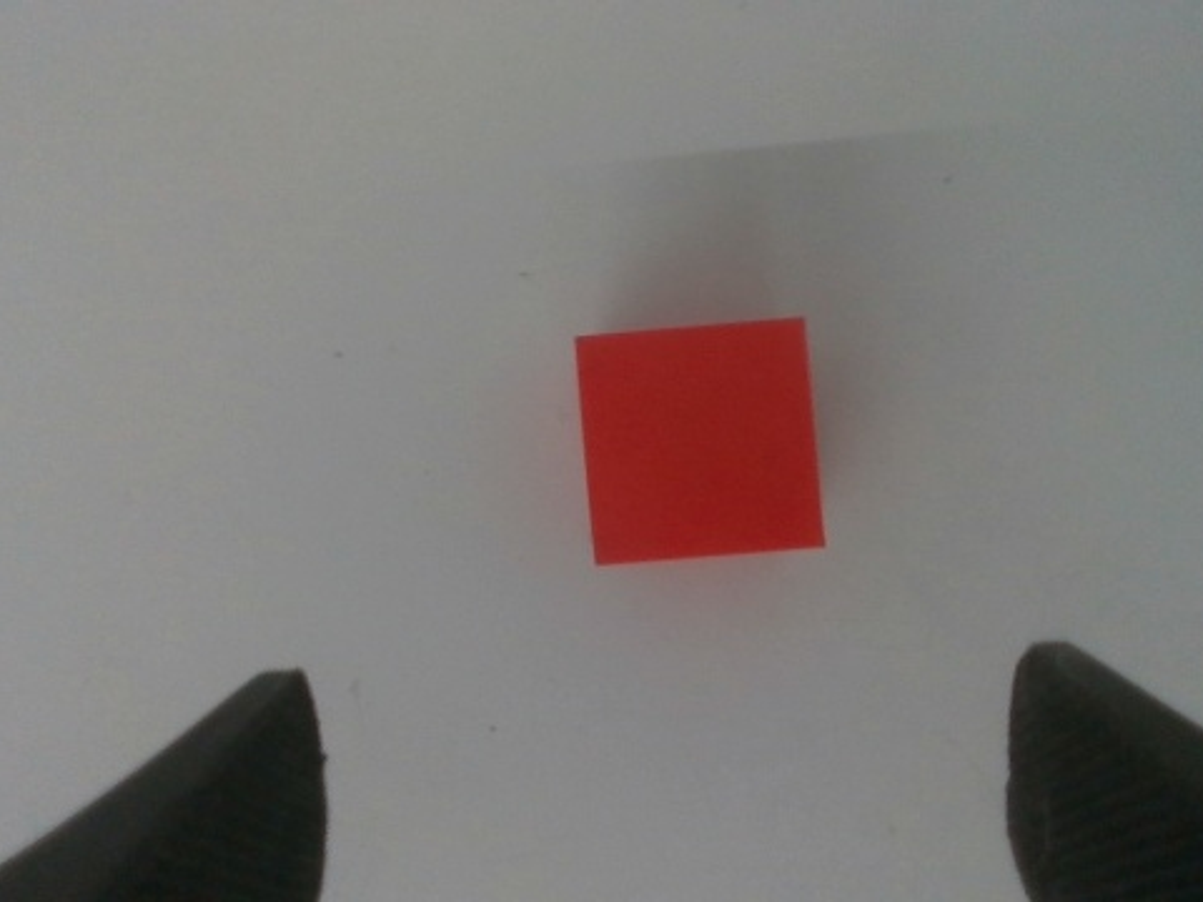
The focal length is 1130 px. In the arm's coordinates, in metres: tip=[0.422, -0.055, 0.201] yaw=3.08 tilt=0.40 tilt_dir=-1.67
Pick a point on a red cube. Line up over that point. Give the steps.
Red cube: at (697, 439)
Going straight down, the gripper lands at: (650, 600)
Error right in the image ≈ 0.010 m
Error up in the image ≈ 0.039 m
Image right, in the arm's axes = (cos(yaw), sin(yaw)) = (cos(3.08), sin(3.08)) = (-0.998, 0.062)
Image up, in the arm's axes = (-sin(yaw), cos(yaw)) = (-0.062, -0.998)
Move = error right × image right + error up × image up = 0.010 × (-0.998, 0.062) + 0.039 × (-0.062, -0.998) = (-0.012, -0.038) m
Target = tip + move = (0.422, -0.055) + (-0.012, -0.038) = (0.410, -0.093) m
Distance to move = √((-0.012)² + (-0.038)²) = 0.040 m
Lined up already (within 0.02 m)? 0.040 ≥ 0.02, so no
